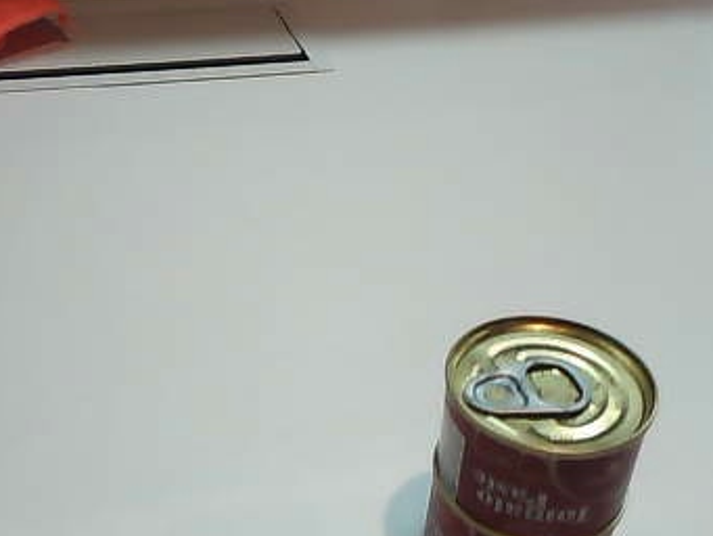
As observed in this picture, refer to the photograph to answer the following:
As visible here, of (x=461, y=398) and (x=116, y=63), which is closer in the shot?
(x=461, y=398)

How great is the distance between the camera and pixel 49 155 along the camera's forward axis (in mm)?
485

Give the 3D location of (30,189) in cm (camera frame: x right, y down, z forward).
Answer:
(-15.8, -3.8, 45.6)

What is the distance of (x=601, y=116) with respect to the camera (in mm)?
564

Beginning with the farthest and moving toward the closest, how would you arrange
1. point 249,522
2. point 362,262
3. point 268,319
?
point 362,262 > point 268,319 > point 249,522

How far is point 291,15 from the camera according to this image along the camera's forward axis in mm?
669

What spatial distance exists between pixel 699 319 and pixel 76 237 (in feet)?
0.894

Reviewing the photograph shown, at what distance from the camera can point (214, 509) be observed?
0.984 ft

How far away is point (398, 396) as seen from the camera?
351 mm

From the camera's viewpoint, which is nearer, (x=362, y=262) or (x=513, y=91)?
(x=362, y=262)

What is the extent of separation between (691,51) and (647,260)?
272 mm

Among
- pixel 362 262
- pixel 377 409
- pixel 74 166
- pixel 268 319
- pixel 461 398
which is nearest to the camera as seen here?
pixel 461 398

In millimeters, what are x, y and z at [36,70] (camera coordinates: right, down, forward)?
(-192, -119, 570)

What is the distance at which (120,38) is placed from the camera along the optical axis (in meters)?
0.618

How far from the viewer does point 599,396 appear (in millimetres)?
246

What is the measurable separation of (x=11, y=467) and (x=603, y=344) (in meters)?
0.193

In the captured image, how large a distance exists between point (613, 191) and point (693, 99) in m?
0.140

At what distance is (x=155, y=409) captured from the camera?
336mm

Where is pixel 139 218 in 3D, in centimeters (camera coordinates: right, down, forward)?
(-10.2, -2.3, 44.0)

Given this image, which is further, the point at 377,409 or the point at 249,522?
the point at 377,409

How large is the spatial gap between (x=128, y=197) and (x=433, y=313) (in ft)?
0.535

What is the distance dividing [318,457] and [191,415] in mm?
50

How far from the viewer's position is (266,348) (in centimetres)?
36.9
